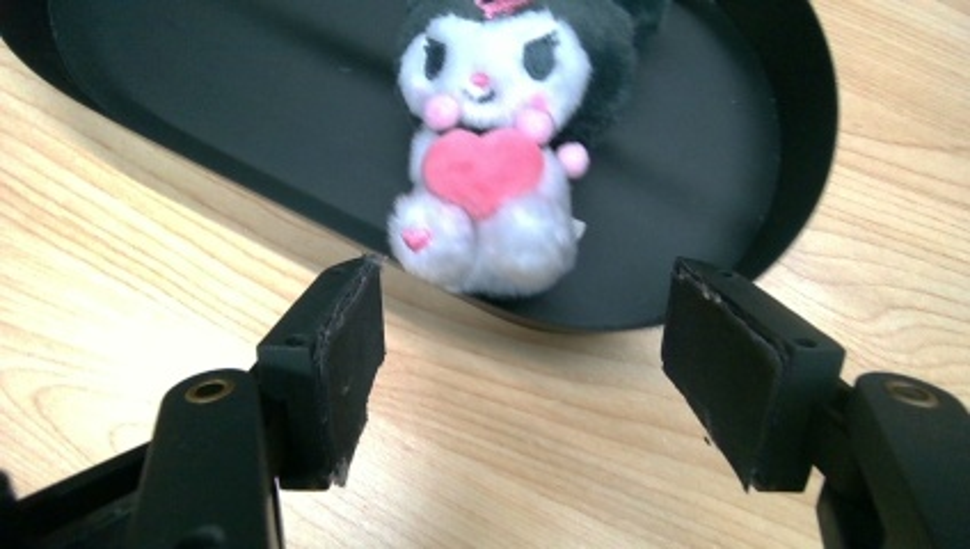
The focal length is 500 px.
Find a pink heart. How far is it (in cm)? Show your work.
Position in the image: (483, 168)
Edges: (426, 176), (541, 171)
Apparent size = √((541 - 426)² + (176 - 171)²) = 115 px
Real size ≈ 3.1 cm
Depth = focal length × real size / apparent size = 500 × 3.1 / 115 = 13.5 cm
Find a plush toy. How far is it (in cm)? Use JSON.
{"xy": [515, 74], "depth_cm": 14.3}
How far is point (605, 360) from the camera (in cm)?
17.1
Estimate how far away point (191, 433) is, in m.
0.06
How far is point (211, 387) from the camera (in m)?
0.07
